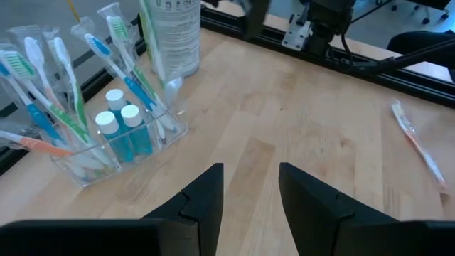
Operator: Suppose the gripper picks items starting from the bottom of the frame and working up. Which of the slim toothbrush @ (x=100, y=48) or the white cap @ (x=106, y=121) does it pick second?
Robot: the slim toothbrush
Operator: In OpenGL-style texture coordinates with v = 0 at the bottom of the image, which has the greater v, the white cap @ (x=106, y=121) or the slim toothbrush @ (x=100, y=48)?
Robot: the slim toothbrush
